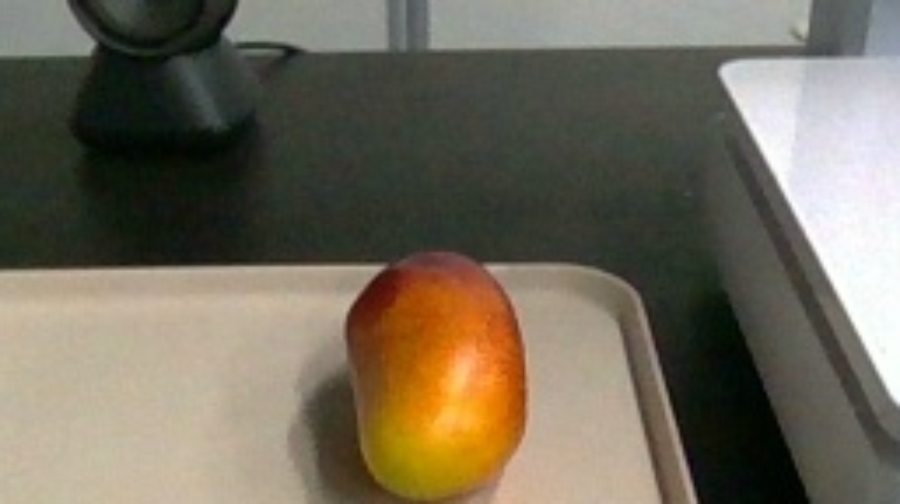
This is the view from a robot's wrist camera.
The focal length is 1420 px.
Moving the beige tray at pixel (x=64, y=463) toward the dark red mango: is that a move to the left or to the right in this view?
a. right
b. left

a

Is the round black barcode scanner sitting left or right of the dark red mango in the photo?
a. right
b. left

b

The round black barcode scanner stays put while the beige tray at pixel (x=64, y=463) is moved to it. Is that move closer to the camera or farther from the camera?
a. farther
b. closer

a

Is the dark red mango narrow enough to go between the gripper's fingers at their full opening of 0.03m?
a. Yes
b. No

b

